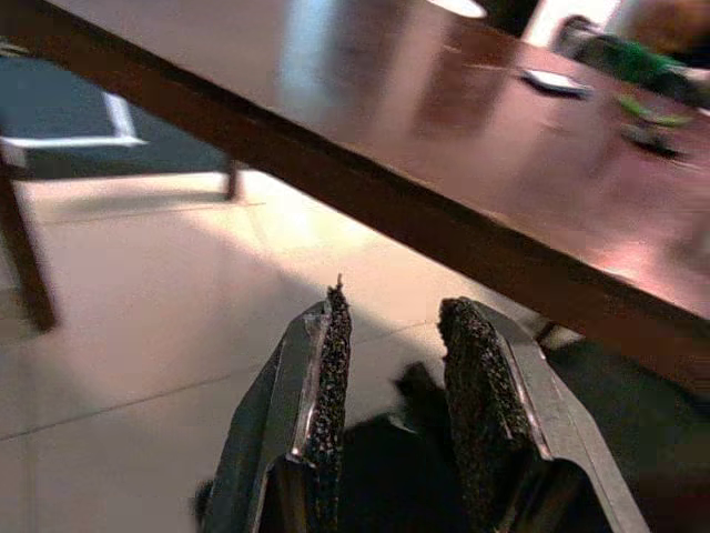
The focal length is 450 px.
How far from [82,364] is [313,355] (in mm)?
908

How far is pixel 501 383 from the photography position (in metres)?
0.074

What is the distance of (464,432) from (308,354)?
0.034m

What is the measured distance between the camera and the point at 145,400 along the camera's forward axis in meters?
0.801

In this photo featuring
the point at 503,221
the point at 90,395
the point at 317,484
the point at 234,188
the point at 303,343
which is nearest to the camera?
the point at 317,484

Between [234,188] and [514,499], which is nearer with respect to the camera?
[514,499]

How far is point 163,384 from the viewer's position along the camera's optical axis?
2.702 ft

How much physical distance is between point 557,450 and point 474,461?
20 mm

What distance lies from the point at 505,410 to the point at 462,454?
20 millimetres

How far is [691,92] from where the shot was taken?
877 mm

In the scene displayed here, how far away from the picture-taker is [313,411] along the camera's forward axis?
7.3cm

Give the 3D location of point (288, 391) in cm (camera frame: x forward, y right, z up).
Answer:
(7.5, -1.2, -2.1)

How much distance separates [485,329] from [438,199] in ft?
0.655

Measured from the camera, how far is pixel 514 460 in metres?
0.072

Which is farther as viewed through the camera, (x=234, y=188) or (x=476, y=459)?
(x=234, y=188)

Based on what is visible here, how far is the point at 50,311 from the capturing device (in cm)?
84.0

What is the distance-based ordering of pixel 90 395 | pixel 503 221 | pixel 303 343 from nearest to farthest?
pixel 303 343 < pixel 503 221 < pixel 90 395

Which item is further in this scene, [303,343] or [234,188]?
[234,188]

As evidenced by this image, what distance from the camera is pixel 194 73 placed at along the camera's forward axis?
301mm

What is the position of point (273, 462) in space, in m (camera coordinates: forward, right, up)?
(0.063, -0.012, -0.028)

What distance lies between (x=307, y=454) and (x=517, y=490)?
3.5cm

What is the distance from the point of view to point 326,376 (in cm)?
7.8

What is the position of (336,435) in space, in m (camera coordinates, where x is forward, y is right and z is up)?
(0.078, -0.004, -0.029)
